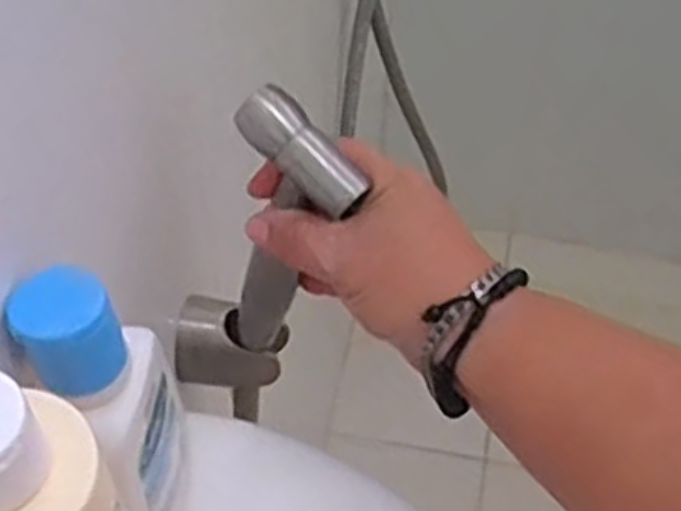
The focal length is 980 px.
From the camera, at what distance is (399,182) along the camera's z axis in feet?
1.225

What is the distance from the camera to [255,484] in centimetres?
36.7

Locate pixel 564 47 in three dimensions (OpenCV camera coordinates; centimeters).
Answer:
(28.0, -25.8, 121.9)

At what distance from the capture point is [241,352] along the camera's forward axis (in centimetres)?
46.4

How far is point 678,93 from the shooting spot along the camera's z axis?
1.113m

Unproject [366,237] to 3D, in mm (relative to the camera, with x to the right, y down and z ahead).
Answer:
(9, -7, 358)

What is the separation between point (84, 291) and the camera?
0.278 m

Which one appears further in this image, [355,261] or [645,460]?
[355,261]

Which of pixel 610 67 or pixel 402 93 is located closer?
pixel 402 93

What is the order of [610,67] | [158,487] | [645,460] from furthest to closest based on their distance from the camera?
[610,67] → [158,487] → [645,460]

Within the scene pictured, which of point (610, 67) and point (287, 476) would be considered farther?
point (610, 67)

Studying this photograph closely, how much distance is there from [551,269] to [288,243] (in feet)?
3.418

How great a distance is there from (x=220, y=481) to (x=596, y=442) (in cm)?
14.1

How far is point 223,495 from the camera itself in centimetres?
36.1

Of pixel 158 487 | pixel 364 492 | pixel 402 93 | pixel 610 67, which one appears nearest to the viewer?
pixel 158 487

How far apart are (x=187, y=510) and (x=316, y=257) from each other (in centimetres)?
10.4

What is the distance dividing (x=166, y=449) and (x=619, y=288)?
1106 millimetres

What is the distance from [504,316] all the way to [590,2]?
2.878 feet

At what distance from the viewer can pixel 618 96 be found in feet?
3.977

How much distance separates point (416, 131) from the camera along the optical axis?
3.073ft

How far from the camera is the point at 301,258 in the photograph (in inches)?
14.71

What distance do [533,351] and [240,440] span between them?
4.82 inches

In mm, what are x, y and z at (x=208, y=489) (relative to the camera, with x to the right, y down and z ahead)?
(-49, 87, 361)
